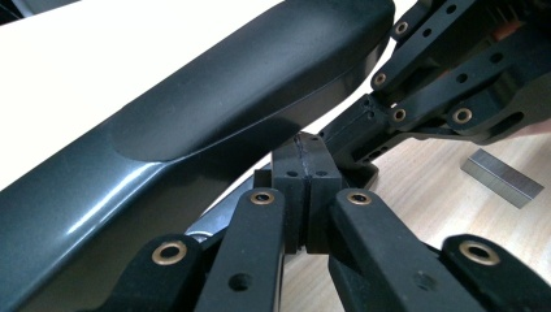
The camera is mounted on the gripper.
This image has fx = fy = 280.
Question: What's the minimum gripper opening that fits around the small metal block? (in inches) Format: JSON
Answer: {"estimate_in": 0.6}

